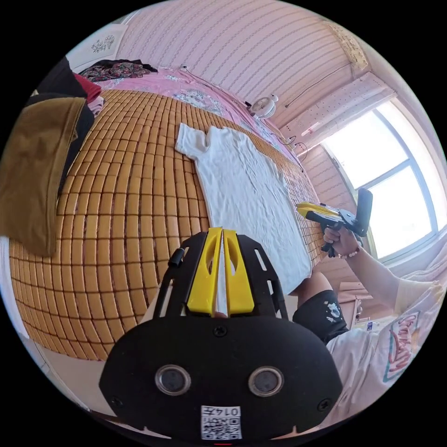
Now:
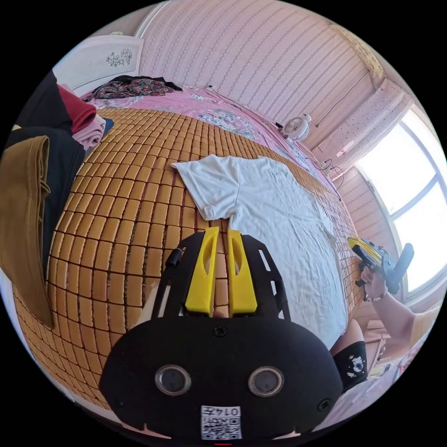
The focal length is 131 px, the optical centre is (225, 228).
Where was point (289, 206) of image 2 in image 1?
[247, 165]
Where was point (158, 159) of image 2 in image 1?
[144, 127]
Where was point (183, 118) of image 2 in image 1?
[160, 97]
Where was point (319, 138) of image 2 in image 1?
[288, 118]
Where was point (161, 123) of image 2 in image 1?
[143, 101]
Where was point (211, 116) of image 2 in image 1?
[183, 95]
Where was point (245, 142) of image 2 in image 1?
[212, 117]
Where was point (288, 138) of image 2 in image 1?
[255, 116]
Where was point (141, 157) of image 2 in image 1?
[132, 125]
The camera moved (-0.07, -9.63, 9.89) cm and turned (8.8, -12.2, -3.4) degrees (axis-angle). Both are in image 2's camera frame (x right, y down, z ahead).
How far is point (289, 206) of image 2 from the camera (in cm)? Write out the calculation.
Match in image 1: (247, 165)
Lens distortion: too large to triangulate
Estimated depth ≈ 38.2 cm
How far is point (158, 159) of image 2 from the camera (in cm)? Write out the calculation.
Match in image 1: (144, 127)
Lens distortion: too large to triangulate
Estimated depth ≈ 23.8 cm
